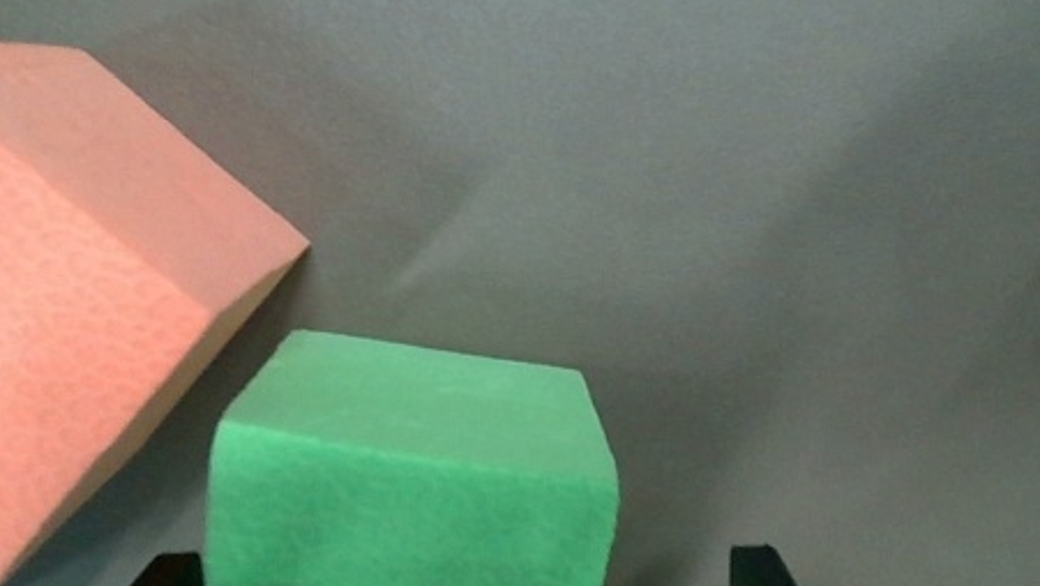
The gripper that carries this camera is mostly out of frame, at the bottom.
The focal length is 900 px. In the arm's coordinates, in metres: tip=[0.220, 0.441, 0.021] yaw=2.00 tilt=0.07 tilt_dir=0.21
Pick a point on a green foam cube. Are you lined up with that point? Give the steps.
Green foam cube: at (404, 577)
Spot straight below the gripper: (469, 559)
Gap right in the picture ≈ -0.006 m
Gap up in the picture ≈ 0.017 m (as if seen from straight overhead; perspective puts the point's pixel below the landing spot)
Picture right, in the arm's axes = (cos(yaw), sin(yaw)) = (cos(2.00), sin(2.00)) = (-0.416, 0.909)
Picture up, in the arm's axes = (-sin(yaw), cos(yaw)) = (-0.909, -0.416)
Move = gap right · picture right + gap up · picture up = -0.006 · (-0.416, 0.909) + 0.017 · (-0.909, -0.416) = (-0.013, -0.013) m
Goal = tip + move = (0.220, 0.441) + (-0.013, -0.013) = (0.207, 0.428) m
Length of the move = √((-0.013)² + (-0.013)²) = 0.018 m
Lined up (within 0.02 m)? 0.018 < 0.02, so yes
